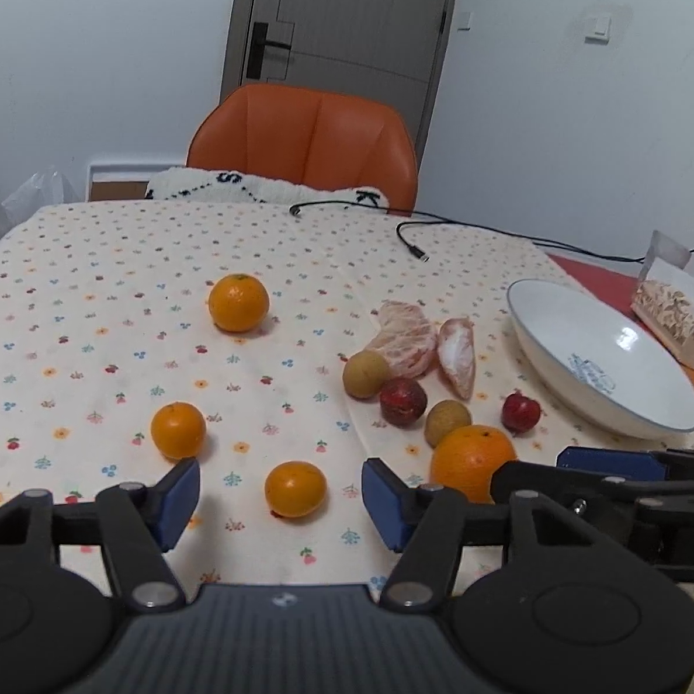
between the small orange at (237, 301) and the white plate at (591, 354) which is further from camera The white plate
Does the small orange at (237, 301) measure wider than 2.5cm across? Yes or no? Yes
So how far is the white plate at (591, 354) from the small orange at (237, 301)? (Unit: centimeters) Approx. 32.0cm
